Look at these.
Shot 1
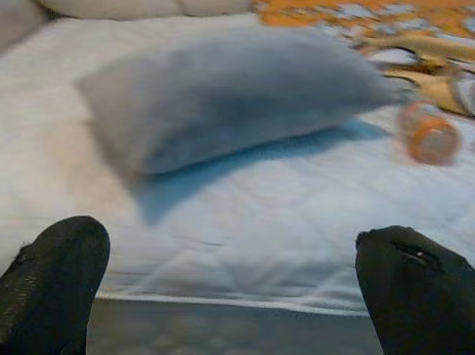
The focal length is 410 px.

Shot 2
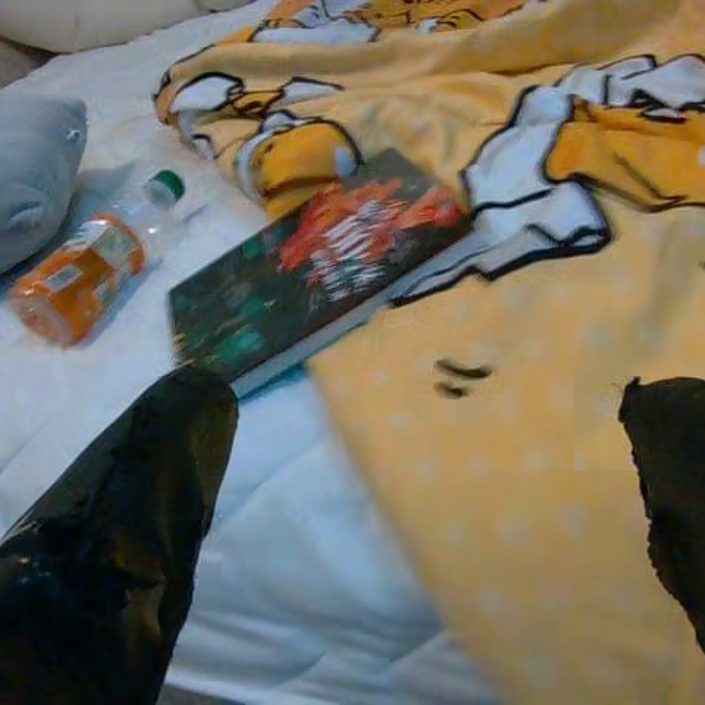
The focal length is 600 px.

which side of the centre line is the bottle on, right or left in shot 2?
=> Left.
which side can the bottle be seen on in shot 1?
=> Right.
